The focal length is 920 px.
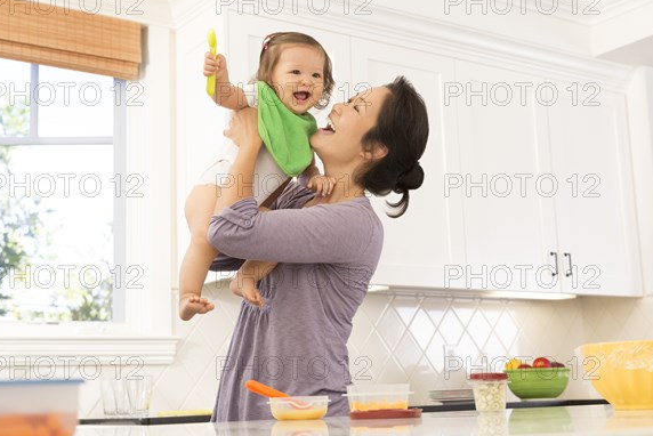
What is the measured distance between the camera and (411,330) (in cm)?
391

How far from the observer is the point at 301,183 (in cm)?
204

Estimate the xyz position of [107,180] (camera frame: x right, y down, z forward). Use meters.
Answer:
(-0.84, -0.14, 3.50)

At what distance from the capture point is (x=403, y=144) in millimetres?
1922

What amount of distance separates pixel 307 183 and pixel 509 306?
8.31 ft

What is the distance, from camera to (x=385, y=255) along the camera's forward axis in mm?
3433

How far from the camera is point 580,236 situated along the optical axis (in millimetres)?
4077

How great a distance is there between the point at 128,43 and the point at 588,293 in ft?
7.24

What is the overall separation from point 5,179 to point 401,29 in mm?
1620

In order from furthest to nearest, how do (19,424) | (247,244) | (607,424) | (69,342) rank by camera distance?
(69,342) > (247,244) > (607,424) > (19,424)

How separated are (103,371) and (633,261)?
96.7 inches

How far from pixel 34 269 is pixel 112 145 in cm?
58

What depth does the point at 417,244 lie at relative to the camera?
139 inches

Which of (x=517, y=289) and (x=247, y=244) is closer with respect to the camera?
(x=247, y=244)

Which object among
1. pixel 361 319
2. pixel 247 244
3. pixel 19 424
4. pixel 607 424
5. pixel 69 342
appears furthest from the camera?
pixel 361 319

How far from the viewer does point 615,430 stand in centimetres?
104

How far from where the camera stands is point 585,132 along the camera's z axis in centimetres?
420

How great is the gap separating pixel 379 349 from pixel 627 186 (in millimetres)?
1472

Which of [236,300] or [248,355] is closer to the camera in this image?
[248,355]

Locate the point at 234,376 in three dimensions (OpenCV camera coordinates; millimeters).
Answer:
(-185, 318, 1841)

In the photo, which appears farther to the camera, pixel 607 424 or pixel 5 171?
pixel 5 171

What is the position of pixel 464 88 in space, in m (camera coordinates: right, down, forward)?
(0.57, -0.54, 3.82)

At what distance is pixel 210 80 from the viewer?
1.82 metres
